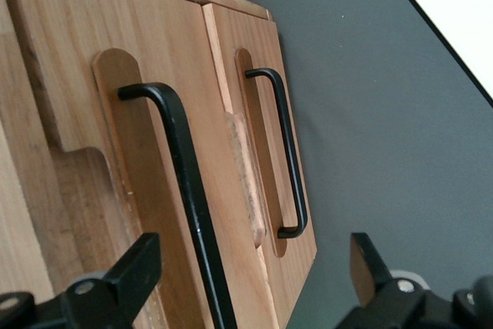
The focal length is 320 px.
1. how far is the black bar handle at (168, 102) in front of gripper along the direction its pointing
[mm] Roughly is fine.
18 mm
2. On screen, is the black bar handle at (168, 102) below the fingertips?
no
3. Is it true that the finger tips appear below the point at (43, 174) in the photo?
yes
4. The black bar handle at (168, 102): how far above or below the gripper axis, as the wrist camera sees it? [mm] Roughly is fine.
up 64 mm
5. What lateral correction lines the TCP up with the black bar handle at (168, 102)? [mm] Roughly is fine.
left 43 mm
